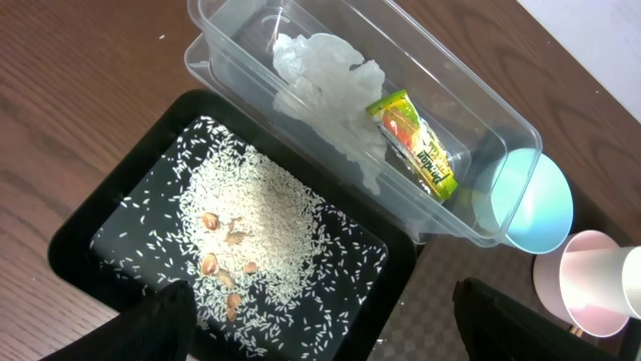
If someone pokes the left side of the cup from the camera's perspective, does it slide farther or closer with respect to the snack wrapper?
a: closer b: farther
b
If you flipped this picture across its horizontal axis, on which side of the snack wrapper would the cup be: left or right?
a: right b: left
a
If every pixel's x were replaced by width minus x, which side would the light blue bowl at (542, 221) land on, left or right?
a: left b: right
a
